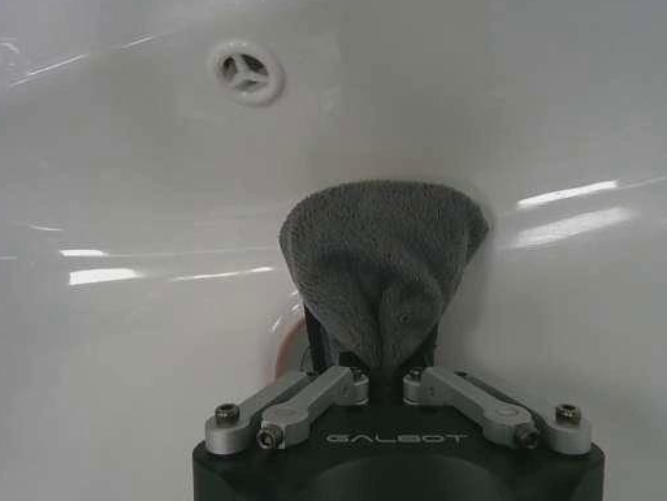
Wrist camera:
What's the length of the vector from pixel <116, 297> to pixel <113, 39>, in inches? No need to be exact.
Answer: About 6 in.
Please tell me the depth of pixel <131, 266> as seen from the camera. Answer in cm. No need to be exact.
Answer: About 28 cm.
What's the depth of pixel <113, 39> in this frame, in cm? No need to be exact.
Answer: About 21 cm.
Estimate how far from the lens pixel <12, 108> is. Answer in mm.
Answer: About 233 mm.
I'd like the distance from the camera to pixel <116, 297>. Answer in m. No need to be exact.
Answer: About 0.29 m.
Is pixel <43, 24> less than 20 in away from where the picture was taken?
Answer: Yes.
